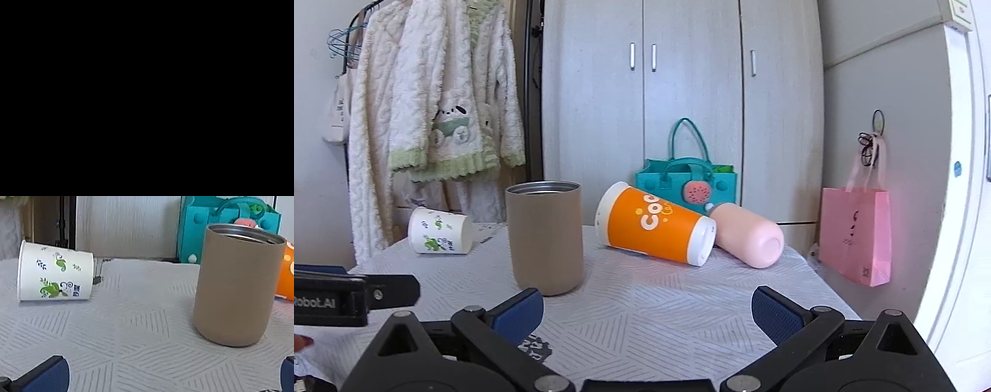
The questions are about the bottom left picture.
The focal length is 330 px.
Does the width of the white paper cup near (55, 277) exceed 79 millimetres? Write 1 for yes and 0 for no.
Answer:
0
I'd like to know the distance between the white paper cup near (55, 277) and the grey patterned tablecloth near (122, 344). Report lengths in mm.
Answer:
102
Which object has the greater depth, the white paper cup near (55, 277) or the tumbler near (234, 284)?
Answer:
white paper cup
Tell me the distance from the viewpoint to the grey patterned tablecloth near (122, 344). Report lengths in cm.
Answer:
28.8
